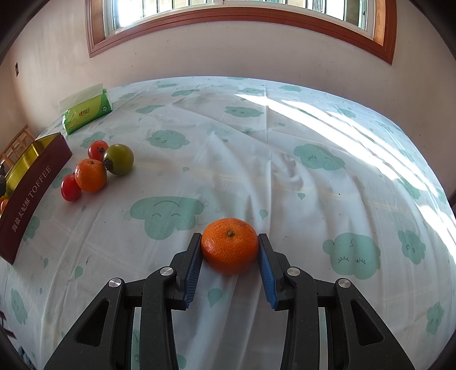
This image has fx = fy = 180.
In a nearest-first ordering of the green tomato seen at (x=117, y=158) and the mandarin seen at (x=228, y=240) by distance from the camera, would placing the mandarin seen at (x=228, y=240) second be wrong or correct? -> Wrong
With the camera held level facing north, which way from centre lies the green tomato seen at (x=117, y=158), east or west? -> West
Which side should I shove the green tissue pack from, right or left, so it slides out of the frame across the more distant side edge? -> Left
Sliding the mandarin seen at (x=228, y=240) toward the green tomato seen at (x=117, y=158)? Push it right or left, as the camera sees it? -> Left
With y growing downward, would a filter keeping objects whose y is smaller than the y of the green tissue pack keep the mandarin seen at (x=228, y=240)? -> No
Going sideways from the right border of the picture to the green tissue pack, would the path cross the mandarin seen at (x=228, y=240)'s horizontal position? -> Yes
